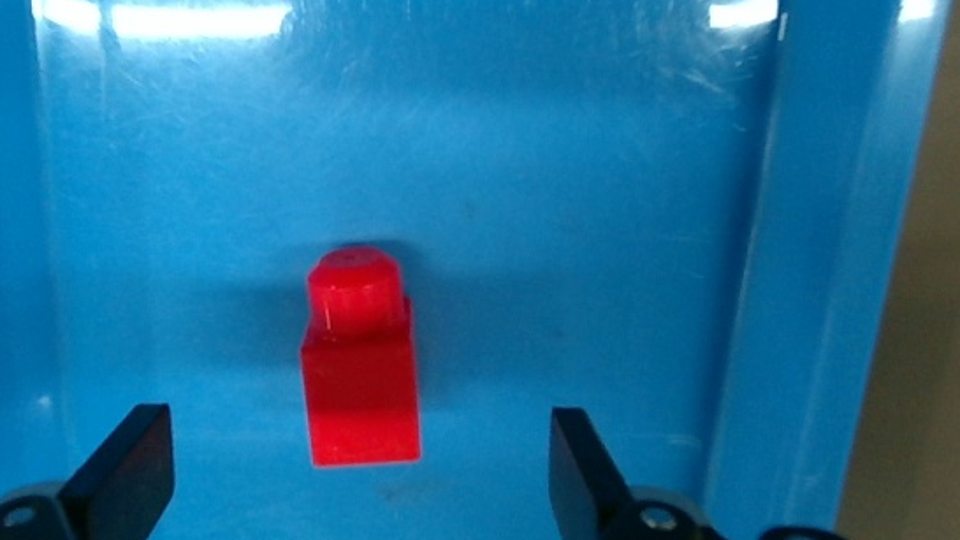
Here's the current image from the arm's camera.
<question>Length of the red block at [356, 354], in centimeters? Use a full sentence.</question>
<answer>The true length of the red block at [356, 354], not its pixel size, is 6.0 cm.</answer>
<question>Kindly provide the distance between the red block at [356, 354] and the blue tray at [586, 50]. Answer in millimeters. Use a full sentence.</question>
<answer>In the real scene, the red block at [356, 354] and the blue tray at [586, 50] are separated by 107 mm, point to point.</answer>
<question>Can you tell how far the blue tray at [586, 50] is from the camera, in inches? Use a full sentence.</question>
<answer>Measured from the camera, the blue tray at [586, 50] is 7.7 in away.</answer>
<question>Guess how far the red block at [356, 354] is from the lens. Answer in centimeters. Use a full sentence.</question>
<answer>The distance from the camera to the red block at [356, 354] is 18.2 cm.</answer>
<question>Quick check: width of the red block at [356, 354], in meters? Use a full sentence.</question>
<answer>The red block at [356, 354] measures 0.030 m across.</answer>
